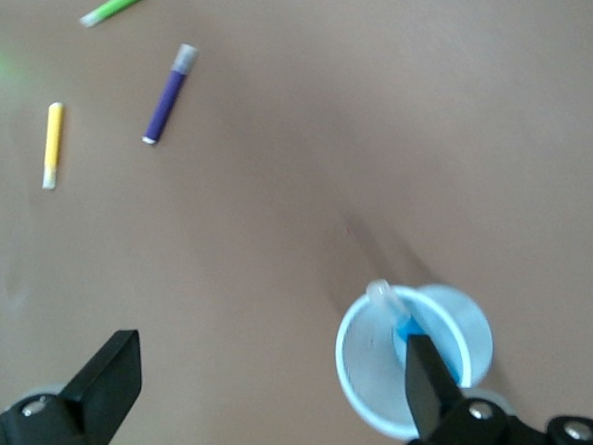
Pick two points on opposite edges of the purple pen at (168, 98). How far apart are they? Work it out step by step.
Real span ≈ 13.2 cm
Opposite edges: (149, 144), (190, 46)
Apparent span = √((190 − 149)² + (144 − 46)²) = 106 px
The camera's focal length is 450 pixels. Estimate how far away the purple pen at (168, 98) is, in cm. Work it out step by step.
Depth = focal length × real span / apparent span = 450 × 13.2 / 106 = 56.0 cm
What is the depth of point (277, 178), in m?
0.47
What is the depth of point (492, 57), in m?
0.37
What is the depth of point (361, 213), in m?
0.41
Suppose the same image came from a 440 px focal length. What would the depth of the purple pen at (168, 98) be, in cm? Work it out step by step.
Depth = focal length × real span / apparent span = 440 × 13.2 / 106 = 54.8 cm
